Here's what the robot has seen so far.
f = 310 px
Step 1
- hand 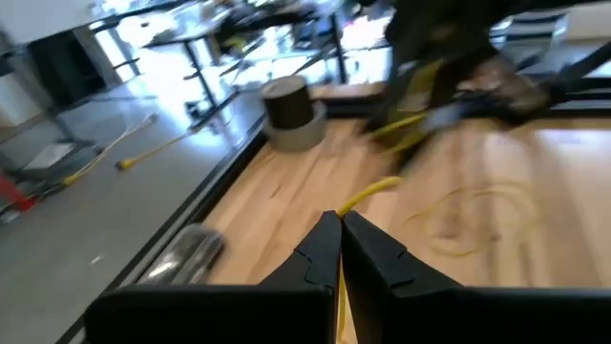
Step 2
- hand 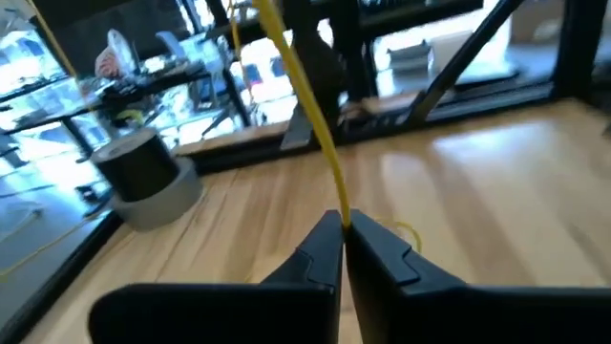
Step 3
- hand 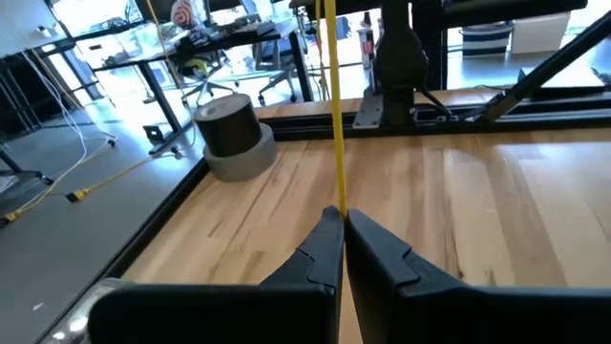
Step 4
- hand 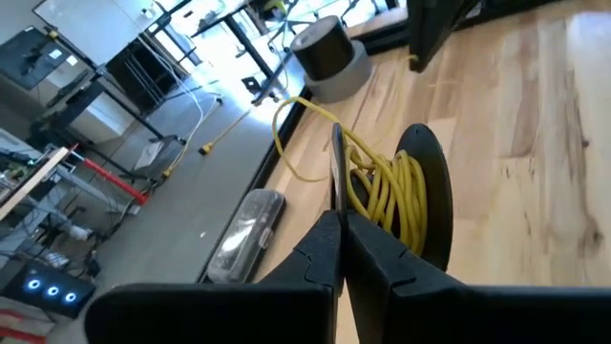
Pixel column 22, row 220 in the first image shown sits 243 cm from the camera.
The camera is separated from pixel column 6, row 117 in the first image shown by 337 cm.
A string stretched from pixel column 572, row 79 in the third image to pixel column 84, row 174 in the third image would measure 326 cm.
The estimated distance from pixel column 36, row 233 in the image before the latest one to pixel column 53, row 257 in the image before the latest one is 44 cm.
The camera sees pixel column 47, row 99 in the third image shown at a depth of 388 cm.
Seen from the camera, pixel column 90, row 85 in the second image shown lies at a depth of 248 cm.
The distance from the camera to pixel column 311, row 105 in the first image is 65 cm.
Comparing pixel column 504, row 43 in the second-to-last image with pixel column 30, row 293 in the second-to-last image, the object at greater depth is pixel column 504, row 43 in the second-to-last image.
